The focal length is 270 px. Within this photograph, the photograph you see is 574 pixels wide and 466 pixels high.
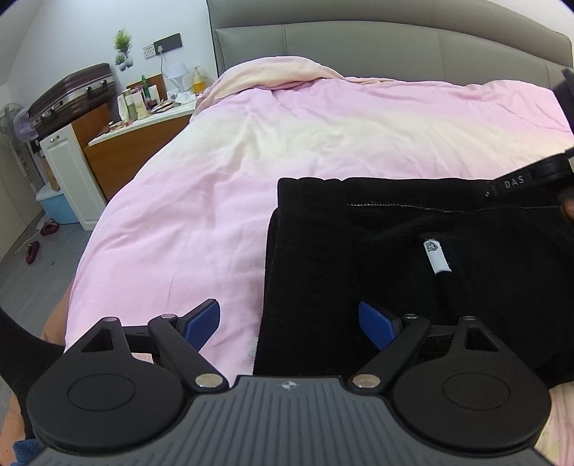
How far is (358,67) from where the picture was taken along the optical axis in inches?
32.06

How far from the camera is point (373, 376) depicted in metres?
0.062

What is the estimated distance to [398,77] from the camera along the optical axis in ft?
2.597

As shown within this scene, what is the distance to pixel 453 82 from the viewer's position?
73.6cm

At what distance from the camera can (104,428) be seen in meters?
0.036

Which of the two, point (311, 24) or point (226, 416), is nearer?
point (226, 416)

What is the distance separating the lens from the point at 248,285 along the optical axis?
0.205 metres

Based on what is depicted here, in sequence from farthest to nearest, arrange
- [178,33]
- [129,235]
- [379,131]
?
[178,33] > [379,131] > [129,235]

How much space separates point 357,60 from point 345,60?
0.047m

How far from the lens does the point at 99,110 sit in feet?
3.373

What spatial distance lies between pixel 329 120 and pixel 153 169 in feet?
1.026

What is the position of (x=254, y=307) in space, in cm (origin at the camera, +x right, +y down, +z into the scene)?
(-2.5, 4.9, 19.0)

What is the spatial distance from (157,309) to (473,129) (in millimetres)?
594

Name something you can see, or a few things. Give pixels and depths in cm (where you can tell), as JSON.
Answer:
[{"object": "grey padded headboard", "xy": [377, 46], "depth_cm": 76.5}, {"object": "pink duvet", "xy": [222, 172], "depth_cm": 32.4}, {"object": "wooden nightstand", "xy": [136, 144], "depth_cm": 97.2}, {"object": "blue bin", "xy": [56, 202]}, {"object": "small white label", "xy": [435, 256]}, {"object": "maroon suitcase", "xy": [71, 96]}]

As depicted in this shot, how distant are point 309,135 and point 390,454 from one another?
42.9 cm

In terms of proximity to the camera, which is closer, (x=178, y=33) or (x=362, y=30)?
(x=362, y=30)

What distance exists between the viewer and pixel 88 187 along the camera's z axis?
3.744 feet

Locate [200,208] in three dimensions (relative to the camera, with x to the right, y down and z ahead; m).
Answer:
(-0.094, -0.033, 0.278)
